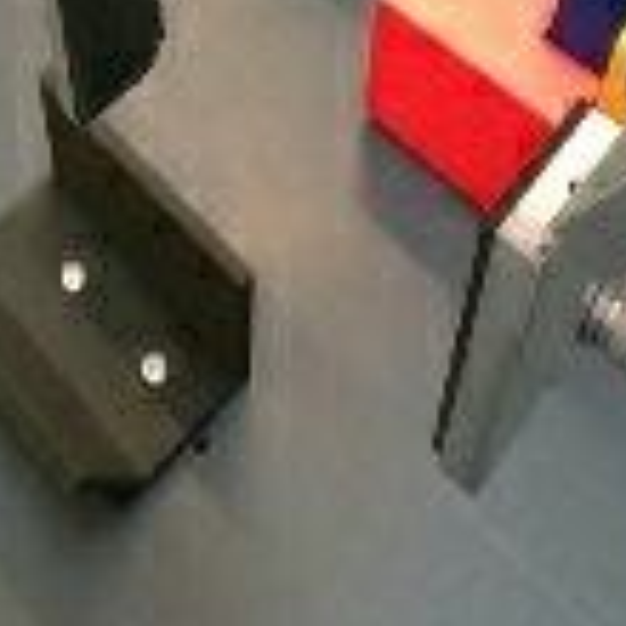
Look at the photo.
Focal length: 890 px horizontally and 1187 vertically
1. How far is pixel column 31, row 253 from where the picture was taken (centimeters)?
37 centimetres
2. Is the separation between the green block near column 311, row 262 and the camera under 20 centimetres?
I don't see a green block.
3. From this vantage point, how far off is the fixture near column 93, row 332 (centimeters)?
36 centimetres
